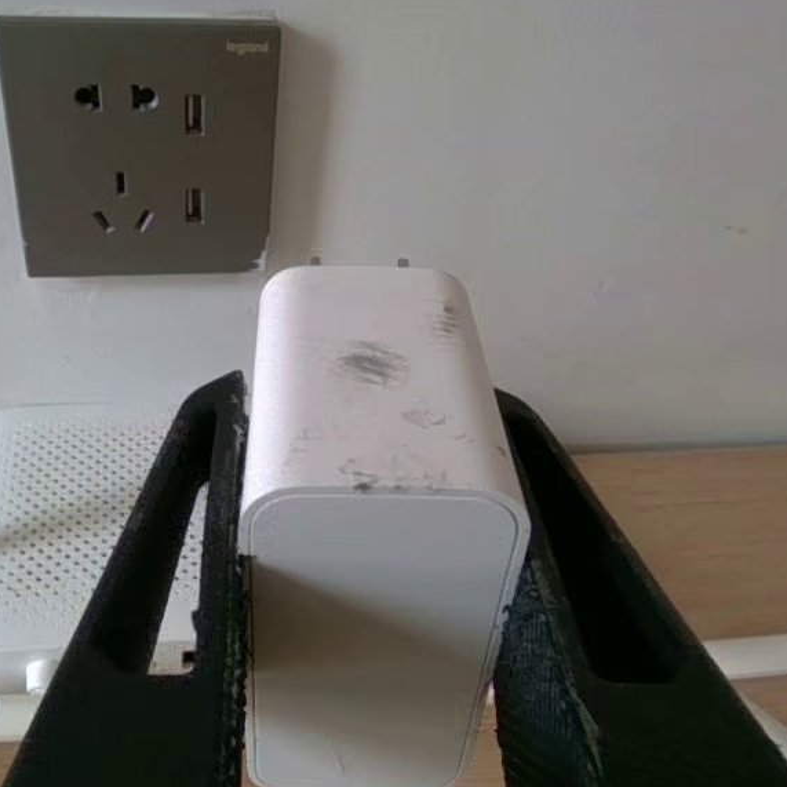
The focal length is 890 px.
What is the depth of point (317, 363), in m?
0.11
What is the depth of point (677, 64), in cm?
29.5
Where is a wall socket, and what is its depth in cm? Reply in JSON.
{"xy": [139, 145], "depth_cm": 28.7}
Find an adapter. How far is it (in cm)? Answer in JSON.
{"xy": [376, 545], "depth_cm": 9.3}
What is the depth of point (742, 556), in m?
0.36
